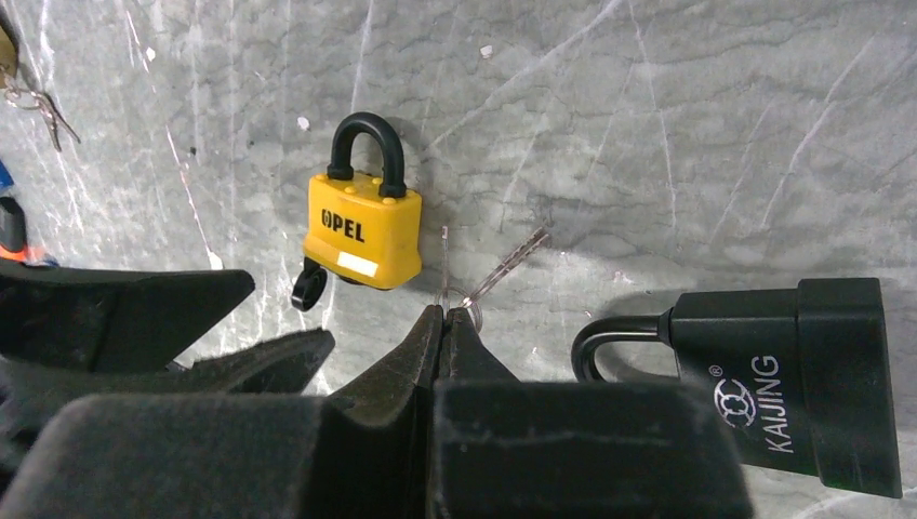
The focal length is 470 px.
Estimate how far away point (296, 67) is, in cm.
19.7
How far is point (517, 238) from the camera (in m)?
0.18
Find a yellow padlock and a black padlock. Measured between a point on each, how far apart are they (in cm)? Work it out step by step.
Yellow padlock: at (364, 205), depth ≈ 17.5 cm
Black padlock: at (781, 350), depth ≈ 11.9 cm
Difference across the image ≈ 12.6 cm
Depth difference = 17.5 - 11.9 = 5.6 cm
Straight-line distance = sqrt(difference across the image^2 + depth difference^2) = sqrt(12.6^2 + 5.6^2) = 13.8 cm
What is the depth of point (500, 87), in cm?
15.5
